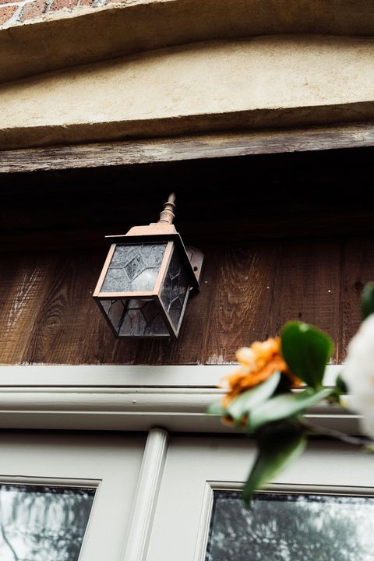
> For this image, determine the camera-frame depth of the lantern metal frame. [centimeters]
187 cm
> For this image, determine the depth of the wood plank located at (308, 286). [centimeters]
204 cm
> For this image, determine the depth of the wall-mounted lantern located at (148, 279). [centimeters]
193 cm
